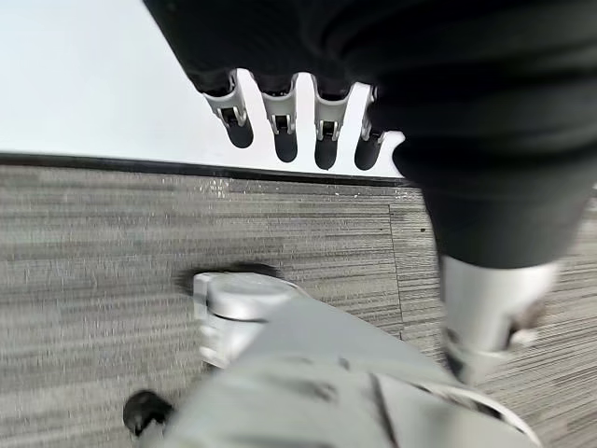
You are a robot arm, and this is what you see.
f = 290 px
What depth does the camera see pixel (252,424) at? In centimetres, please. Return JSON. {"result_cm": 15.9}
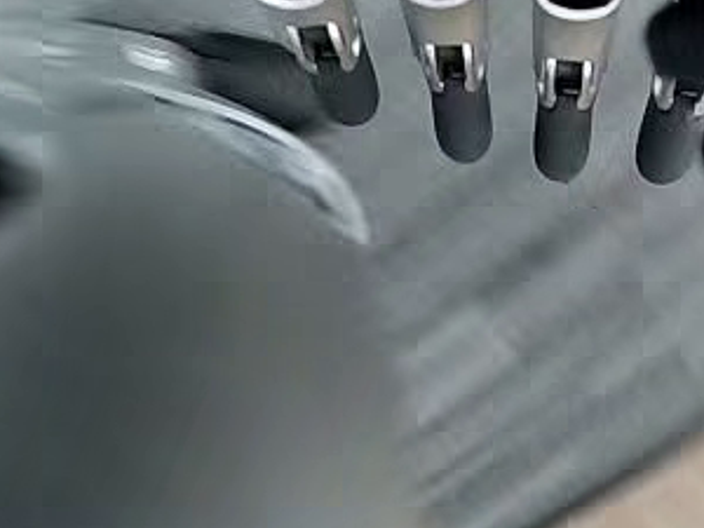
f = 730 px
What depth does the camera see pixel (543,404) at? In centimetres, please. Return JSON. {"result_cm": 72.3}
